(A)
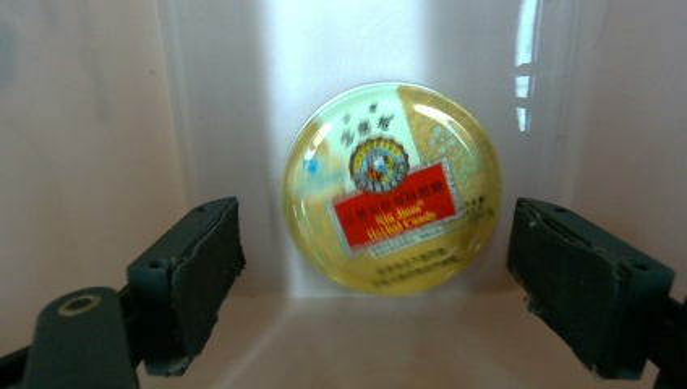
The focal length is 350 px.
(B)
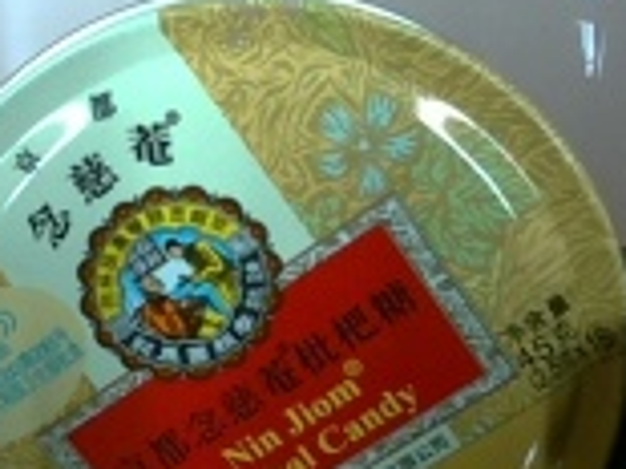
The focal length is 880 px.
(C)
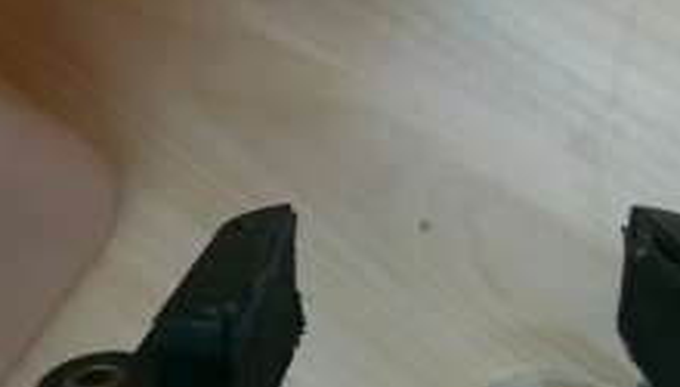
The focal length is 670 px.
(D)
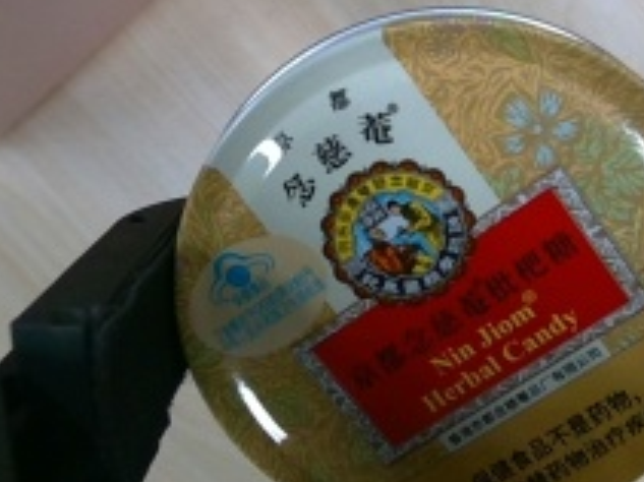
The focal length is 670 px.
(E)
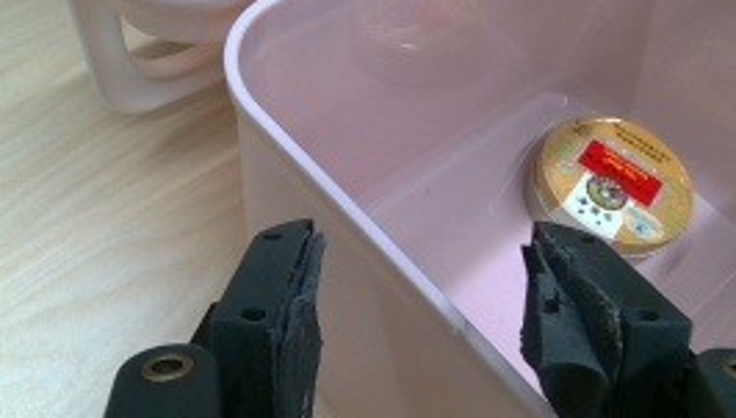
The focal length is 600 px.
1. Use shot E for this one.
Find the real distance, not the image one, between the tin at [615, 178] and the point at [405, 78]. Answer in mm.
110 mm
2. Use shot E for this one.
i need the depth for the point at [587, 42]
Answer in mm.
292 mm
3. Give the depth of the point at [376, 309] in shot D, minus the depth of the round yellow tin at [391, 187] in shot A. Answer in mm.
-40 mm
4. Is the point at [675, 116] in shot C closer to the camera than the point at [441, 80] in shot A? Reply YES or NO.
NO
